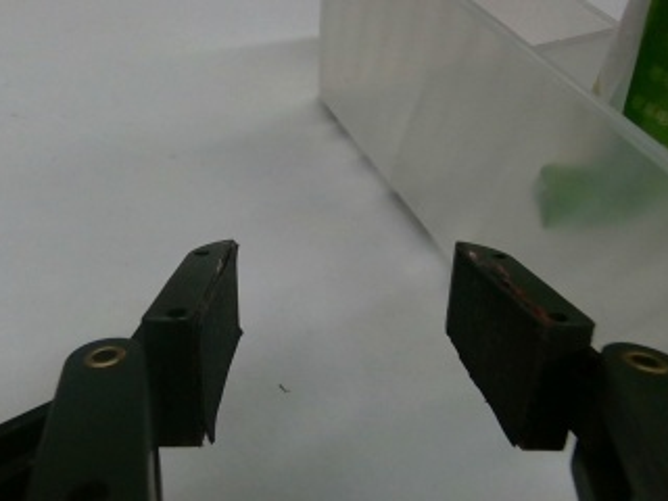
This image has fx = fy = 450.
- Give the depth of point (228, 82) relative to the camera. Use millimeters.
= 244
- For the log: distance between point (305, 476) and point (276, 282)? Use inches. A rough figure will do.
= 3
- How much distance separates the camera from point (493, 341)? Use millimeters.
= 87
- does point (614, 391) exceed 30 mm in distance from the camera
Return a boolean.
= true
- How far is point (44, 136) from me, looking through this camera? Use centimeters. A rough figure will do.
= 20
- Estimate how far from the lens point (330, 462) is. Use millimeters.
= 142
